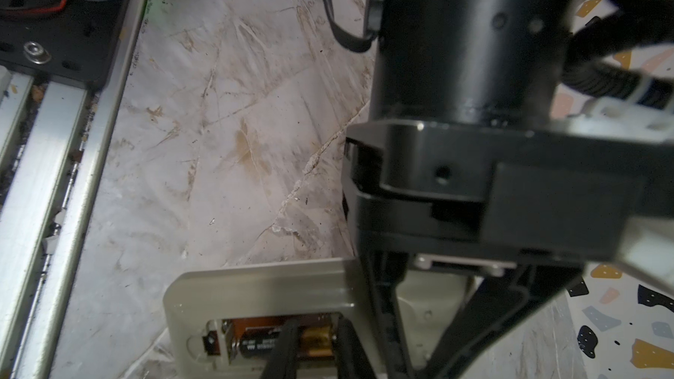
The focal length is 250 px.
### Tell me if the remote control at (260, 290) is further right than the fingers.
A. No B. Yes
A

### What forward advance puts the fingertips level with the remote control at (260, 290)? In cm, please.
1.3 cm

